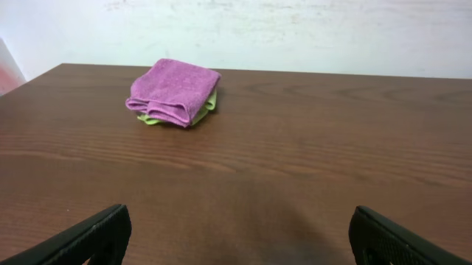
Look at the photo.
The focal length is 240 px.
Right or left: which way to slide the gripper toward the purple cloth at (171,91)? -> left
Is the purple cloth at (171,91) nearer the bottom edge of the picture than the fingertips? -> no
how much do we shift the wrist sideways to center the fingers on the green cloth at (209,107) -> left: 5.0 centimeters
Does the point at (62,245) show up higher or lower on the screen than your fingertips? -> lower
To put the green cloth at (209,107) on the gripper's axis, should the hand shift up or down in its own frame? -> down
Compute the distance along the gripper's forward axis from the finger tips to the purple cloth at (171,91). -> 31.4 centimeters
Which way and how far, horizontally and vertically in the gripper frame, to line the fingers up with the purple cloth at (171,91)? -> left: 11.0 centimeters; down: 4.1 centimeters
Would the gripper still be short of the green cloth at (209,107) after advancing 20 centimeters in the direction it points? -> yes
